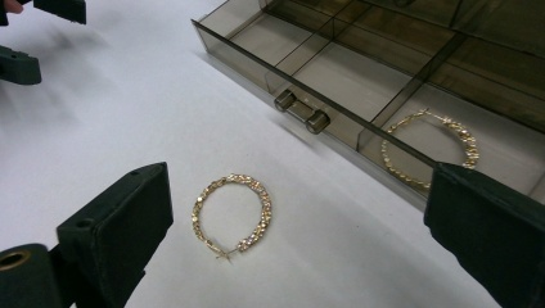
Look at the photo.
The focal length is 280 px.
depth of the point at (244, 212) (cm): 14.9
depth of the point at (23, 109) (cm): 23.5
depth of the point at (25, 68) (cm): 18.9
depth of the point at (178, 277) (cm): 13.7
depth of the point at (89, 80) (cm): 24.1
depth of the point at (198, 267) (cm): 13.8
